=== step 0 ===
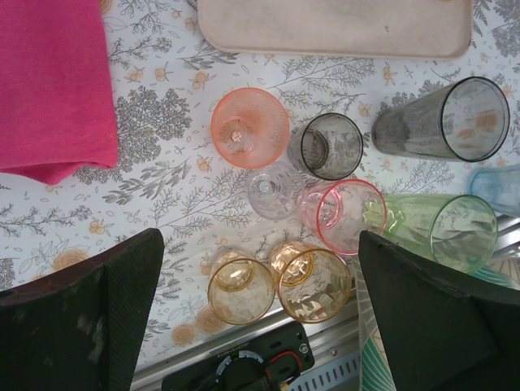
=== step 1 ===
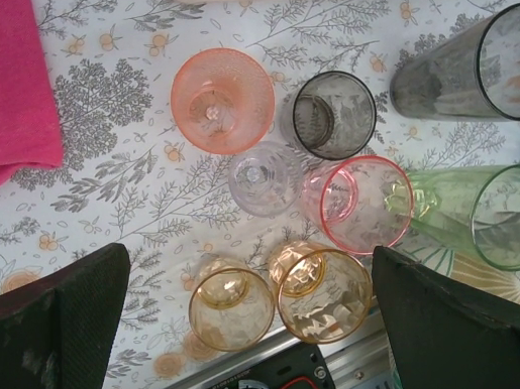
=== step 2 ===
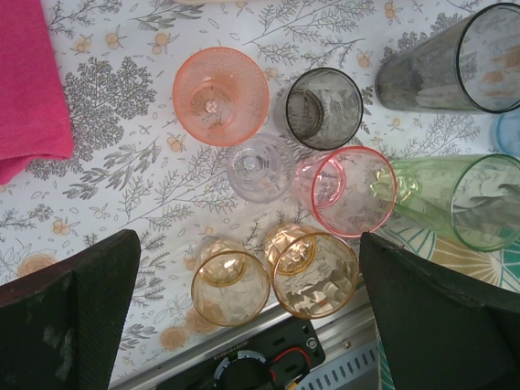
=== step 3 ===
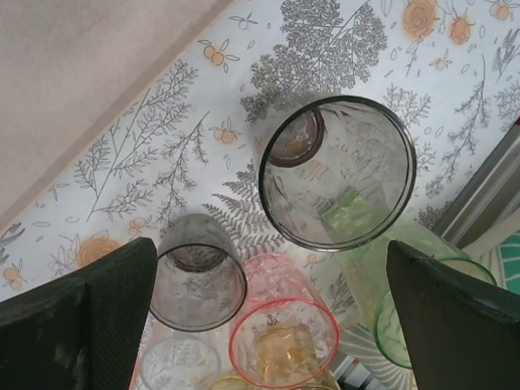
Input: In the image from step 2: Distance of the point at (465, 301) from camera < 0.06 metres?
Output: No.
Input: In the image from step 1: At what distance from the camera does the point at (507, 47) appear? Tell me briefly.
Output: Close to 0.330 metres.
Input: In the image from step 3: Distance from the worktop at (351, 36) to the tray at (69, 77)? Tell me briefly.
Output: Best guess: 0.217 metres.
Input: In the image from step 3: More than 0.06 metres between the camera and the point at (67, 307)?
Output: Yes.
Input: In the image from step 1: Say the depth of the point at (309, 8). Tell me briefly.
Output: About 0.395 metres from the camera.
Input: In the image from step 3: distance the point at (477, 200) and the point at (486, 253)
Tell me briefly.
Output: I get 0.082 metres.
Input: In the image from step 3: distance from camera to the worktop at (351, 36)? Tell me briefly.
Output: Somewhere near 0.311 metres.
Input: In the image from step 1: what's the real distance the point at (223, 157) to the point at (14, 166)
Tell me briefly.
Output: They're about 0.184 metres apart.
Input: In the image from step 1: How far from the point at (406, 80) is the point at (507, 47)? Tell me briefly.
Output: Estimated: 0.084 metres.
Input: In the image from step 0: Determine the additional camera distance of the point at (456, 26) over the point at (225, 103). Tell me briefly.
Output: It's 0.133 metres farther away.
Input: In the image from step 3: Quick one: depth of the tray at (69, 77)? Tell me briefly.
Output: 0.290 metres.
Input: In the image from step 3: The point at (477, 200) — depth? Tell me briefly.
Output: About 0.378 metres.
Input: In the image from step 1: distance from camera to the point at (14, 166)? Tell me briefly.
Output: It's about 0.325 metres away.
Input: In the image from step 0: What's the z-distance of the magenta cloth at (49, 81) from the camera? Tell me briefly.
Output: It's roughly 0.324 metres from the lens.
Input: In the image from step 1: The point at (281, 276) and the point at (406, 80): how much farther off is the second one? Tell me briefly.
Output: 0.064 metres behind.
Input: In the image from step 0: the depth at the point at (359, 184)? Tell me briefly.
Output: The depth is 0.355 metres.
